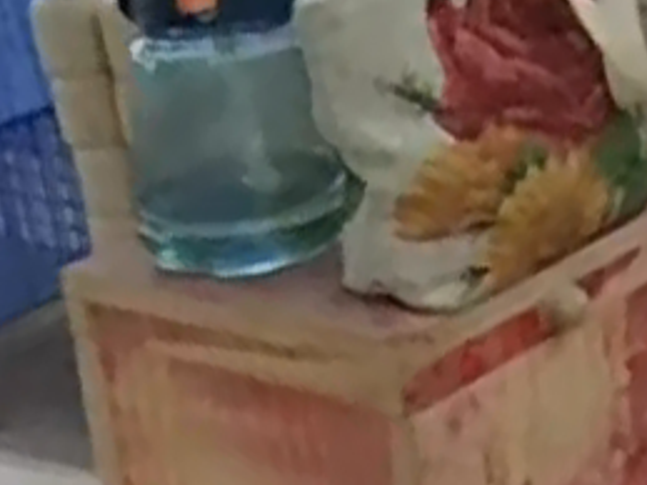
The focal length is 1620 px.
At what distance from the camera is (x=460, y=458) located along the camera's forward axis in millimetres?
801

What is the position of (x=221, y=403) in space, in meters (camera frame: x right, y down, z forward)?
(-0.053, 0.084, 0.850)

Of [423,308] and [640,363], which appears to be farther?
[640,363]

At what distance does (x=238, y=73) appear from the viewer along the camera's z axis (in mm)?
879

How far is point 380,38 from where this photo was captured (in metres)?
0.753

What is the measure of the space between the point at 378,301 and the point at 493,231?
0.068m

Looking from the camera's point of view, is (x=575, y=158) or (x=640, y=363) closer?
(x=575, y=158)

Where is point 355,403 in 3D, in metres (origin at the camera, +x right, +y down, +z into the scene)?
(0.016, 0.077, 0.780)

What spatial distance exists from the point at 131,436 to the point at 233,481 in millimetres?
74

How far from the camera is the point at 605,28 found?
807 millimetres

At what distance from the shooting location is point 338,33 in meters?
0.748

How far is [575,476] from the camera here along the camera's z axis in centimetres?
86.9

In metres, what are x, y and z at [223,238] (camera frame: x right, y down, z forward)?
(-0.054, -0.002, 0.884)

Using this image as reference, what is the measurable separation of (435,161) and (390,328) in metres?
0.085

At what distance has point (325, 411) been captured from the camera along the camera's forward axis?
79.8cm

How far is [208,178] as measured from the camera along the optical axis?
890 mm

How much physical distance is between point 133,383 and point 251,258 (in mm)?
98

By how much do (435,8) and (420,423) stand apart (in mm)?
199

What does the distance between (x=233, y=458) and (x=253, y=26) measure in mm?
229

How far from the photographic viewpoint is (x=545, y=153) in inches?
31.25
